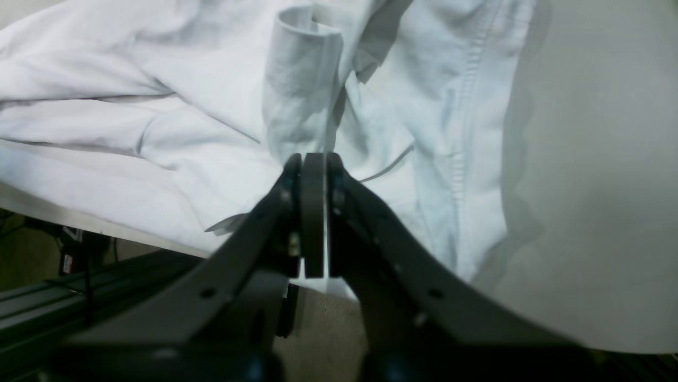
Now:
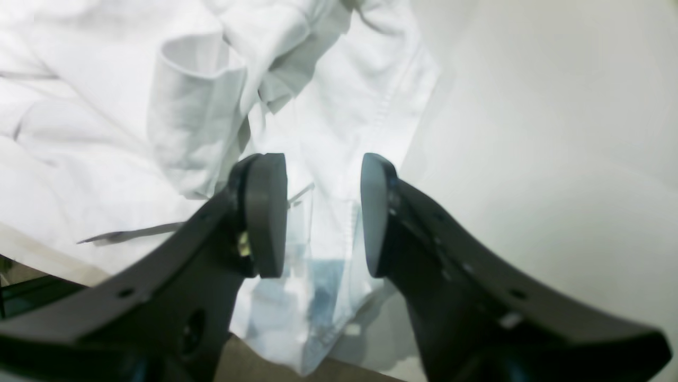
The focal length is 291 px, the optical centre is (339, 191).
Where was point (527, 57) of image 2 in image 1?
out of view
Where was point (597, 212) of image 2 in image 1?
[652, 120]
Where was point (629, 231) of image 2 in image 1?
out of view
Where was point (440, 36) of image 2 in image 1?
out of view
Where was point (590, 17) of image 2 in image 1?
out of view
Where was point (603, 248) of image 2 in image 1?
[665, 158]
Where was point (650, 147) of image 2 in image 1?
out of view
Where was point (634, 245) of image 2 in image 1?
out of view
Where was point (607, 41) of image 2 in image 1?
out of view
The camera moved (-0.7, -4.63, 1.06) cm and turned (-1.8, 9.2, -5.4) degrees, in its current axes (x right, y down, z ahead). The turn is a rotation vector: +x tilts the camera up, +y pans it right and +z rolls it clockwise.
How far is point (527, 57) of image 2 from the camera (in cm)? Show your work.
Same point in image 1: out of view, so can't triangulate
Depth by eye ≈ 19.5 cm
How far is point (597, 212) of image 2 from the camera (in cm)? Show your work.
Same point in image 1: (652, 120)
Lens distortion: small
Corrected for the turn = (652, 120) rotated by (1.8, -9.2, 5.4) degrees = (572, 145)
Shift in y = 145 - 212 = -67 px
Pixels from centre = 145 - 191 = -46 px
Depth = (focal length * move down - pixels from centre * move ahead) / shift = (291 * (-4.63) - (-46) * 1.06) / (-67) = (-1347.33 - (-48.76)) / (-67) = -1298.57 / (-67) = 19.4 cm
